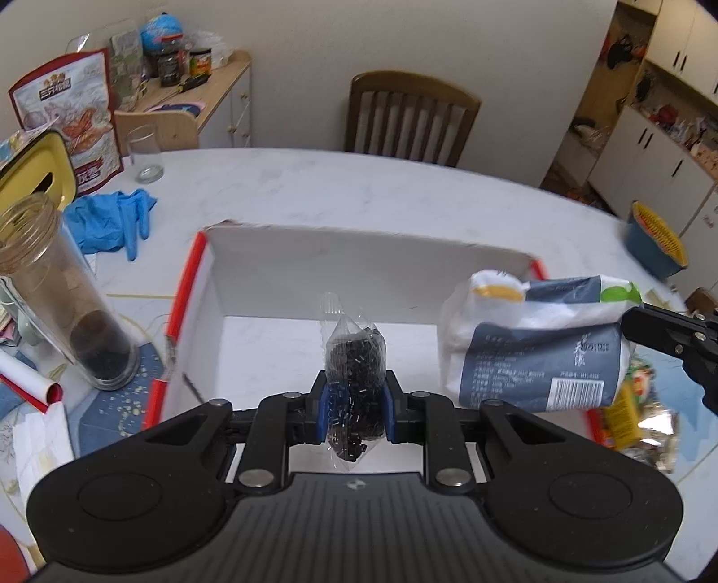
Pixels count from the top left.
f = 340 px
(1) Tell me the distance from the viewpoint to the bench at (359, 189). Measure in centimeters. Roughly is fine.
Solution: Roughly 47 centimeters
(2) How do the spot at (563, 397) and the spot at (135, 430) compare, which is closer to the camera?
Solution: The spot at (563, 397)
(3) What's the distance from my viewpoint to the spot at (451, 47)? Measure in centimeters. Roughly is fine.
Solution: Roughly 85 centimeters
(4) Which has the lower depth value, the spot at (175, 141) or the spot at (355, 70)?
Solution: The spot at (175, 141)
(5) Camera distance of the spot at (366, 54)? Measure in centimeters. Roughly is fine.
Solution: Roughly 87 centimeters
(6) What is the distance between the camera and the spot at (317, 270)? Measure in centimeters. Roughly is fine.
Solution: Roughly 27 centimeters
(7) What's the straight distance from the spot at (175, 141) over to the spot at (451, 47)? Measure in centimeters. Roughly is fine.
Solution: Roughly 93 centimeters
(8) Please compute the straight-line distance between the bench at (359, 189) and the spot at (563, 397). Measure in centimeters. Roughly is fine.
Solution: Roughly 40 centimeters
